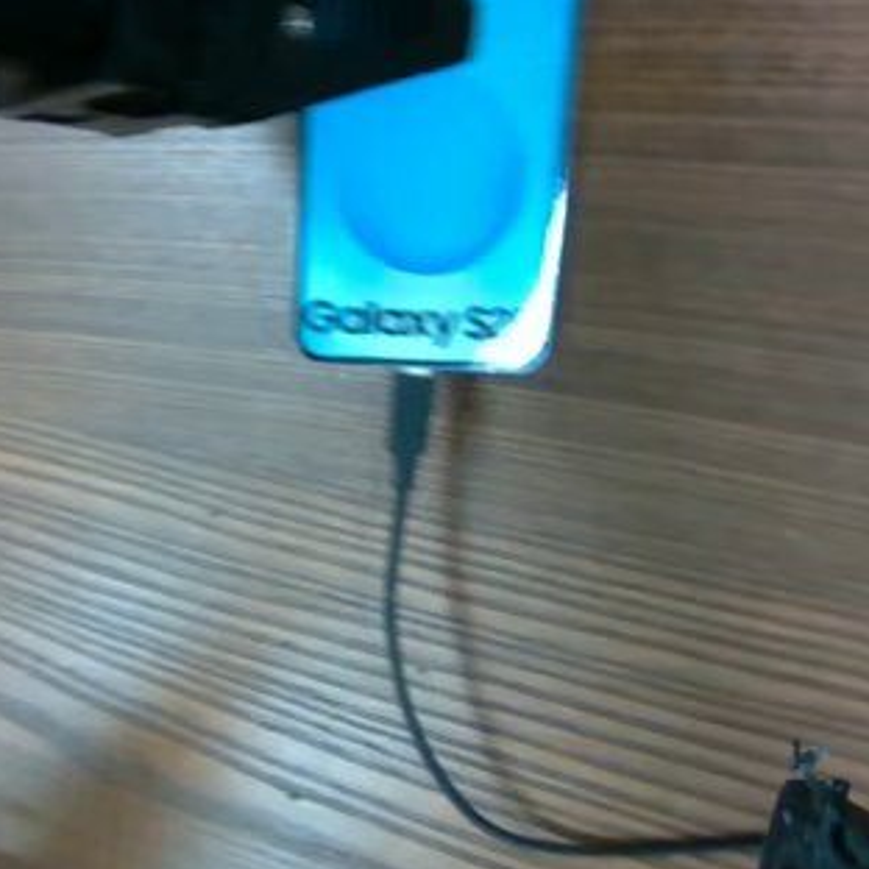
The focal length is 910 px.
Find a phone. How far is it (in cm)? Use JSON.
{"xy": [435, 154], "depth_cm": 24.1}
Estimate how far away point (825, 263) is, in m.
0.22
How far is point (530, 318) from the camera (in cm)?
24.2
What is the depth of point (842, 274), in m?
0.22
